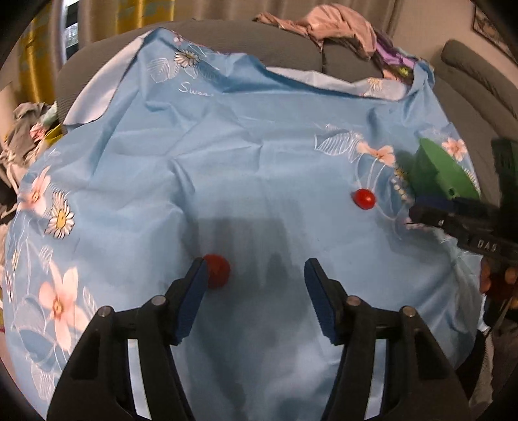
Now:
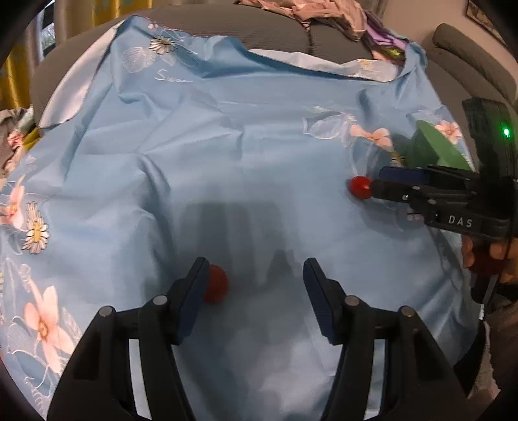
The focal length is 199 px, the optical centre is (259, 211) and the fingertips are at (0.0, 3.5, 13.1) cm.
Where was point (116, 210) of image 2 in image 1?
[145, 205]
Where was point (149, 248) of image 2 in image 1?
[178, 238]
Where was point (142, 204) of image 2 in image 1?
[172, 201]
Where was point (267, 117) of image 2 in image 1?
[282, 133]
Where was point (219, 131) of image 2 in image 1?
[240, 144]
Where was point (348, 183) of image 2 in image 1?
[353, 195]
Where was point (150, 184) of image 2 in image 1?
[179, 185]
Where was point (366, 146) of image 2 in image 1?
[371, 162]
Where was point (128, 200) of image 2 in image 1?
[158, 197]
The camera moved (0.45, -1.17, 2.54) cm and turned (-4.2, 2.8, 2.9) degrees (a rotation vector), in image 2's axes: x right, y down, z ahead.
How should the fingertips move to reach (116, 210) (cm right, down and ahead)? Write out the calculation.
Same point in image 1: (145, 205)
Lens distortion: too large to triangulate
Depth by eye ≈ 12.5 cm
Right of the camera ≈ -11.1 cm
Down from the camera ≈ -0.1 cm
From the fingertips = (right, down, depth) - fingertips = (-11.1, -0.1, 12.5) - (0.0, 3.5, 13.1) = (-11.1, -3.6, -0.6) cm
Between the fingers? no
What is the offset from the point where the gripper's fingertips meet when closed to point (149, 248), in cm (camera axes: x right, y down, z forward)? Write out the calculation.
Same point in image 1: (178, 238)
Lens distortion: too large to triangulate
Depth by eye ≈ 11.7 cm
Right of the camera ≈ -7.4 cm
Down from the camera ≈ 2.5 cm
From the fingertips = (right, down, depth) - fingertips = (-7.4, 2.5, 11.7) - (0.0, 3.5, 13.1) = (-7.4, -1.0, -1.4) cm
Between the fingers? no
